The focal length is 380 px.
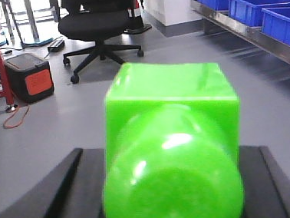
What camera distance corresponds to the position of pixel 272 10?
7.506 ft

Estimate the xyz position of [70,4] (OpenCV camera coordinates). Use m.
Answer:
(-0.581, -0.803, 2.906)

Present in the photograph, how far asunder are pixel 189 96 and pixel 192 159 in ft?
0.07

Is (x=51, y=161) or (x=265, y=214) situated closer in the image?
(x=265, y=214)

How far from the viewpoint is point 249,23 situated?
2.44 m

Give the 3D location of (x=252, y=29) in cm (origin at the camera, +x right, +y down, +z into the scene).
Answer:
(68.6, -50.8, 238.2)

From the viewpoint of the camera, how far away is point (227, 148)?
3.51 inches

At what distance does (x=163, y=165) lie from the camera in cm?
8.0

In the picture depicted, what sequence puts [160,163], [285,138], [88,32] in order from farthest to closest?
[88,32]
[285,138]
[160,163]

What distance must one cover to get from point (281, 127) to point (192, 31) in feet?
5.51

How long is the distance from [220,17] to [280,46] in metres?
0.73

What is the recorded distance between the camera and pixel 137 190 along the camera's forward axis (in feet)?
0.27

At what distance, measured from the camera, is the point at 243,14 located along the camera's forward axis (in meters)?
2.48

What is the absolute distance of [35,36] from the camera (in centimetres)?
356.0

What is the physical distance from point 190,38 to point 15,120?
5.584 ft

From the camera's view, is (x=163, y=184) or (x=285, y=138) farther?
(x=285, y=138)

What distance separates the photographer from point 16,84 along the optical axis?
257.3 cm

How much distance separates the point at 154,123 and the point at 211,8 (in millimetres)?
2949

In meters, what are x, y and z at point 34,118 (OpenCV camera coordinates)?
(-0.674, 0.055, 2.397)

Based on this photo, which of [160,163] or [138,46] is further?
[138,46]

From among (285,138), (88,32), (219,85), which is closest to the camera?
(219,85)

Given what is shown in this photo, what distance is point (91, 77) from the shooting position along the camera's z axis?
2.83 m

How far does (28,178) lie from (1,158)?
265mm
